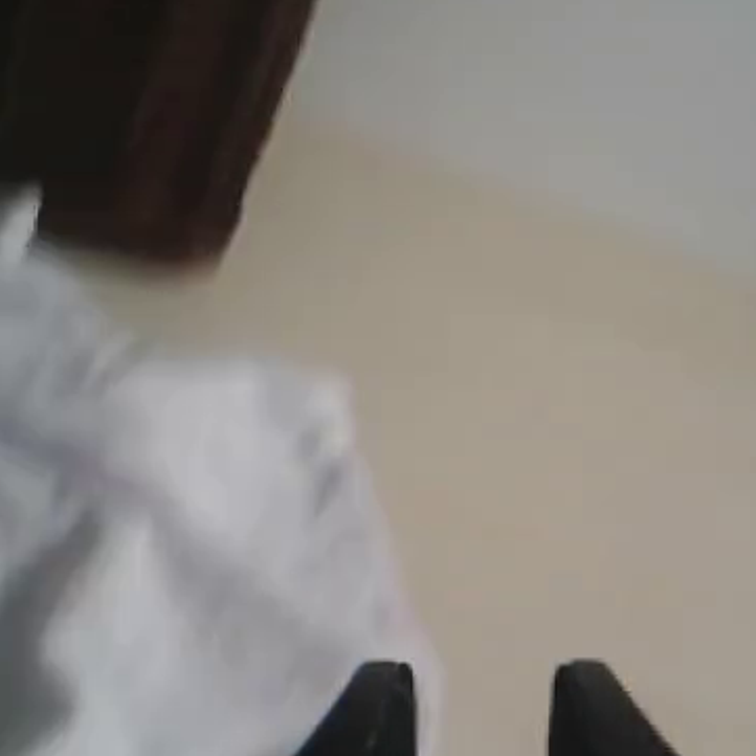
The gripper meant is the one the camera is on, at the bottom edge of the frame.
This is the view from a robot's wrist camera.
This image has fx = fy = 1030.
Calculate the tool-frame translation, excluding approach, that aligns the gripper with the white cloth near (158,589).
0.098 metres left, 0.078 metres down
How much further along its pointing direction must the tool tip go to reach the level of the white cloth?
Approximately 0.185 metres
